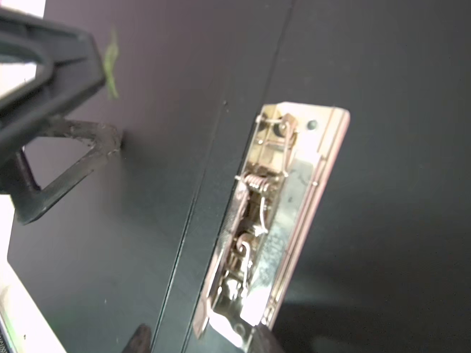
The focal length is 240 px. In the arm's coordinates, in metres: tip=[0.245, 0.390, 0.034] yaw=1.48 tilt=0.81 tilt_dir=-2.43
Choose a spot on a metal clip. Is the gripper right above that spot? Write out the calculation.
Metal clip: at (267, 215)
Going straight down, the gripper lands at: (222, 319)
Error right in the picture ≈ 0.023 m
Error up in the picture ≈ 0.045 m
Picture right, in the arm's axes = (cos(yaw), sin(yaw)) = (cos(1.48), sin(1.48)) = (0.091, 0.996)
Picture up, in the arm's axes = (-sin(yaw), cos(yaw)) = (-0.996, 0.091)
Move = error right × picture right + error up × picture up = 0.023 × (0.091, 0.996) + 0.045 × (-0.996, 0.091) = (-0.043, 0.027) m
New position = tip + move = (0.245, 0.390) + (-0.043, 0.027) = (0.202, 0.417) m
Distance to move = √((-0.043)² + 0.027²) = 0.051 m
Lined up (within 0.02 m)? 0.051 ≥ 0.02, so no
